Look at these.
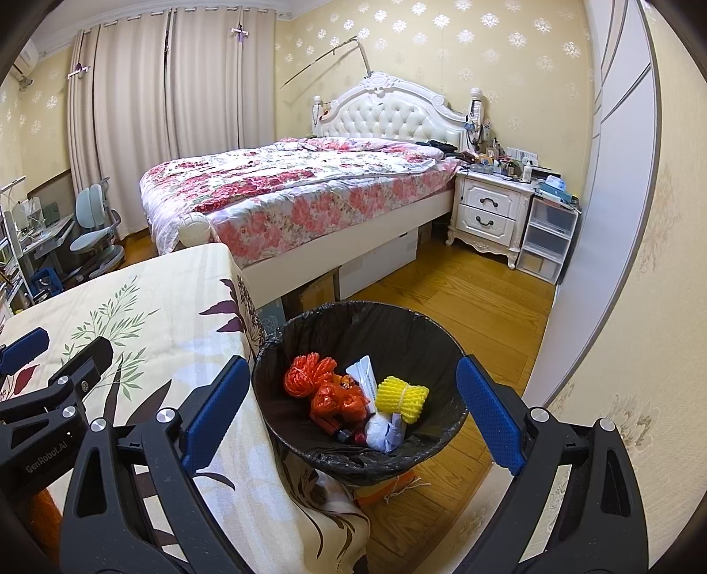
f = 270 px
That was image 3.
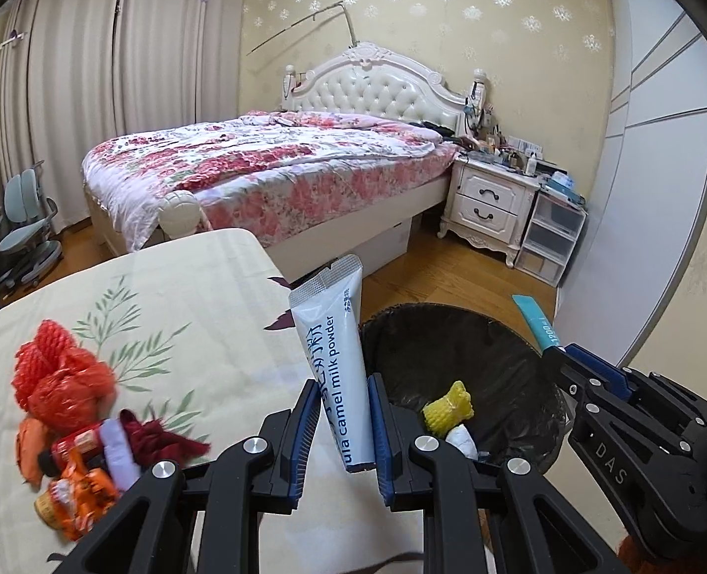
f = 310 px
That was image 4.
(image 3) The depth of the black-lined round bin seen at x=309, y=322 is 0.4 m.
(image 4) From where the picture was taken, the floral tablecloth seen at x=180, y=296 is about 0.3 m away.
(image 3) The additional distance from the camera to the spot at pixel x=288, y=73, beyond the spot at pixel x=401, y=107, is 0.6 m.
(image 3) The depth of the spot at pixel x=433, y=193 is 1.5 m.
